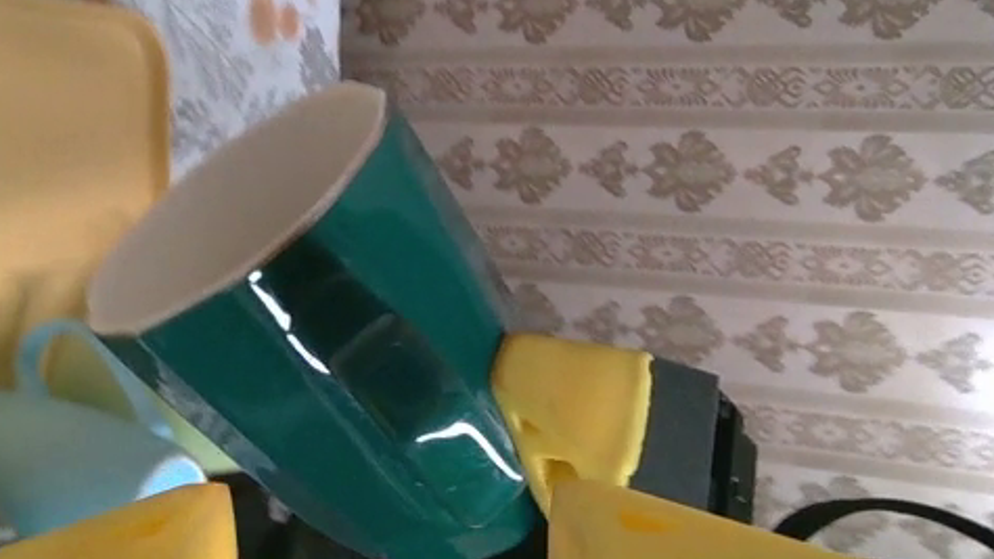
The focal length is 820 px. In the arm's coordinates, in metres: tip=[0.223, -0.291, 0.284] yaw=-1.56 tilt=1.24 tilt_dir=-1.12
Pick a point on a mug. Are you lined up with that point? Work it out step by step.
Mug: pixel (308, 296)
Going straight down, the gripper lands: left of the picture
Gap right in the picture ≈ 0.053 m
Gap up in the picture ≈ 0.018 m
Picture right, in the arm's axes = (cos(yaw), sin(yaw)) = (cos(-1.56), sin(-1.56)) = (0.011, -1.000)
Picture up, in the arm's axes = (-sin(yaw), cos(yaw)) = (1.000, 0.011)
Move = gap right × picture right + gap up × picture up = 0.053 × (0.011, -1.000) + 0.018 × (1.000, 0.011) = (0.019, -0.053) m
Goal = tip + move = (0.223, -0.291) + (0.019, -0.053) = (0.242, -0.344) m
Length of the move = √(0.019² + (-0.053)²) = 0.056 m
Lined up (within 0.02 m)? 0.056 ≥ 0.02, so no
